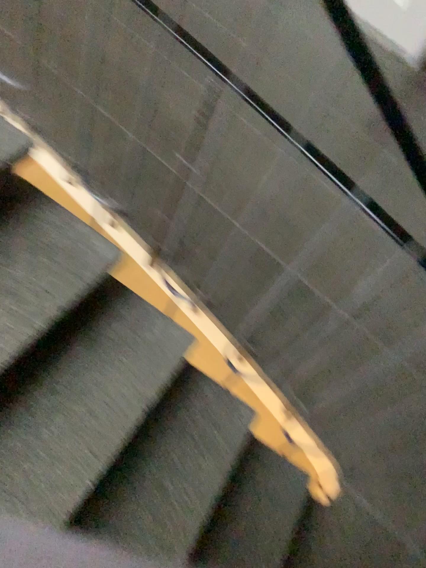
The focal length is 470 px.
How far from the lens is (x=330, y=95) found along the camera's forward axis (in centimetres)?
337

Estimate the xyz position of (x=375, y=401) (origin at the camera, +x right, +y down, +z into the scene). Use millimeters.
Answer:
(707, 536, 2035)

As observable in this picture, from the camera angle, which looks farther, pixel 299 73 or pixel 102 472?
pixel 299 73

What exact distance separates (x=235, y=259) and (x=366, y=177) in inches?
49.7

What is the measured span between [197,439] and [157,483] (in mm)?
169

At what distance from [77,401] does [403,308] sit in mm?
1764

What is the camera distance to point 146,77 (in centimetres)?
275

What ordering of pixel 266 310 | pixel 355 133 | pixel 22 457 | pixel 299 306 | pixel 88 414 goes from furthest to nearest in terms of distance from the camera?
pixel 355 133
pixel 299 306
pixel 266 310
pixel 88 414
pixel 22 457

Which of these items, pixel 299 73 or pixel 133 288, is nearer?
pixel 133 288

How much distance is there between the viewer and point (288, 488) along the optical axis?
1.53 m

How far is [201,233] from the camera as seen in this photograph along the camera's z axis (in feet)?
7.34

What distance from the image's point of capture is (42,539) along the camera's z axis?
3.55 ft

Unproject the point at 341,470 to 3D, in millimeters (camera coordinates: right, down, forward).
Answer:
(460, 683, 1666)

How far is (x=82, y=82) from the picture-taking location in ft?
8.61

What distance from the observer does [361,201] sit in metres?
2.76

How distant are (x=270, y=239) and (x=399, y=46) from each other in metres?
2.60

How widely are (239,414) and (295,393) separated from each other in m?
0.53

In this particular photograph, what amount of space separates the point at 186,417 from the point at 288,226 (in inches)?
53.4

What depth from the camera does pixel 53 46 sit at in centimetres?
257

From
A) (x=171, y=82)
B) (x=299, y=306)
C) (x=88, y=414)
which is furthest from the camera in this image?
(x=171, y=82)

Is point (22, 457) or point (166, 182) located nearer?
point (22, 457)

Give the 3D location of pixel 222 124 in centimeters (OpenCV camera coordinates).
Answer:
(6, -91, 276)

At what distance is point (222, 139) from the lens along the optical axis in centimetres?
268
